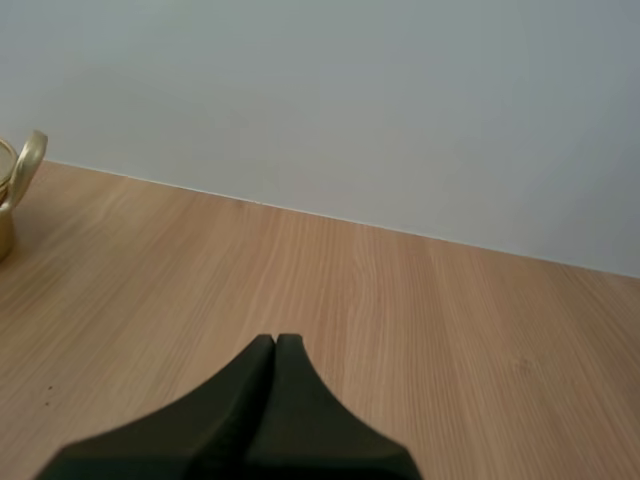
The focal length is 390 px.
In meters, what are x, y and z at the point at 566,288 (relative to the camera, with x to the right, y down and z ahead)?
(0.252, 0.046, 0.397)

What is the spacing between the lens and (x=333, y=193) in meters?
0.417

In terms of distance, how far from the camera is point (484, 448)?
23.8 cm

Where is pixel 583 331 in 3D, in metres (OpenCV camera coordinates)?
(0.235, 0.079, 0.345)

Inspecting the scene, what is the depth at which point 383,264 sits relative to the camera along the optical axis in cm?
37.9

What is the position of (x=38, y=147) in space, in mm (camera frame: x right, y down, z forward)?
(-201, -69, 272)

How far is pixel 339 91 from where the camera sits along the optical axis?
1.170 ft

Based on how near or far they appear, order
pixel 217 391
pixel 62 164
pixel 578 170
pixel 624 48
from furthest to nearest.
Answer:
pixel 62 164 > pixel 578 170 > pixel 624 48 > pixel 217 391

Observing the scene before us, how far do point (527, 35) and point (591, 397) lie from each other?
28.9 centimetres

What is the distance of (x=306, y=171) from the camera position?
15.97 inches

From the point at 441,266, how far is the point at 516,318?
0.274 ft

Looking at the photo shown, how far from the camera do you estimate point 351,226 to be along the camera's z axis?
0.426 m

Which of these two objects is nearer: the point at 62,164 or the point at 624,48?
the point at 624,48

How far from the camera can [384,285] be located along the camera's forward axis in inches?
13.88

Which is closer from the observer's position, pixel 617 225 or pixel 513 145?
pixel 513 145

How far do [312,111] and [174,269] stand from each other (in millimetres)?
193

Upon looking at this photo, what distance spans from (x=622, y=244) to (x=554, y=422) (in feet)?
0.845

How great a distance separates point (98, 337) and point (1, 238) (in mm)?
122

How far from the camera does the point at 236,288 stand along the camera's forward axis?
318mm

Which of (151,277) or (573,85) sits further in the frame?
(573,85)

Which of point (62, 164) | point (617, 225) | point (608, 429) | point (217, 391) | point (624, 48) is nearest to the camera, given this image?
point (217, 391)

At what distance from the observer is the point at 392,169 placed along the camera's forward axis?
1.293 feet

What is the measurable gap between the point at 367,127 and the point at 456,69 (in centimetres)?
9.2
